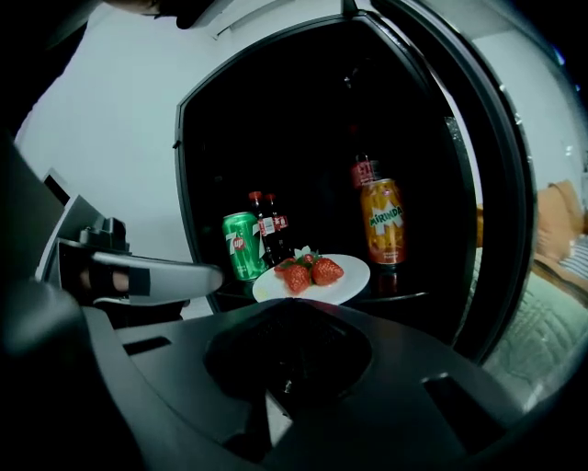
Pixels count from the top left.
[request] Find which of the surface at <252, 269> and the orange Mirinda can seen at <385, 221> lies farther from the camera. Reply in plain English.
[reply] Between the surface at <252, 269> and the orange Mirinda can seen at <385, 221>, the more distant from the lens is the surface at <252, 269>.
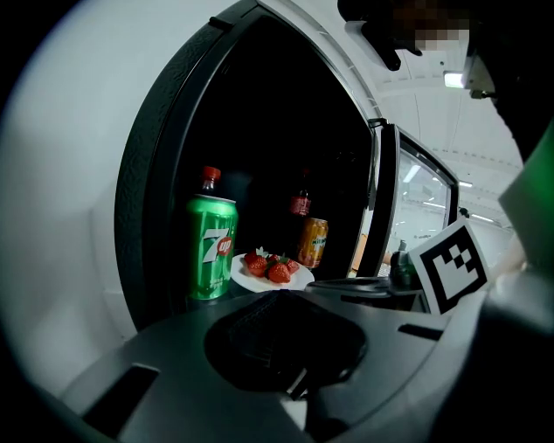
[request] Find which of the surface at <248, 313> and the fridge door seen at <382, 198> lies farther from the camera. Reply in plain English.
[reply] Between the surface at <248, 313> and the fridge door seen at <382, 198>, the more distant from the lens is the fridge door seen at <382, 198>.
